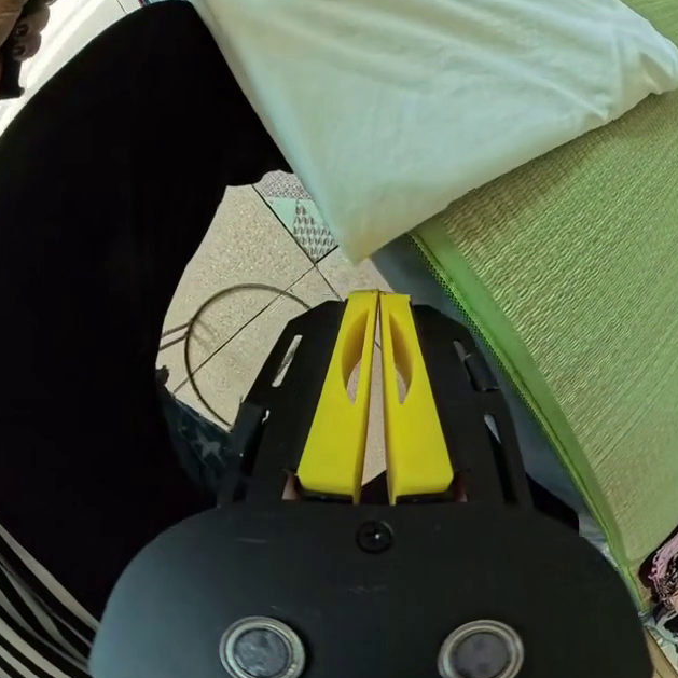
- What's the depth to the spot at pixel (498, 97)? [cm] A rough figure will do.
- It's 16 cm away.
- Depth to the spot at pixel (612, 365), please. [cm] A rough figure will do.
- The depth is 20 cm.
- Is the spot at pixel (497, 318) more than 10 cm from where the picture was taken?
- Yes.
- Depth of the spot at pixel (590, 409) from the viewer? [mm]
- 214 mm.
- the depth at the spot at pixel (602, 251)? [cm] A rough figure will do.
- Estimated at 19 cm.
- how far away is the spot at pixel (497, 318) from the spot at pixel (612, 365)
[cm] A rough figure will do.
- Estimated: 14 cm.
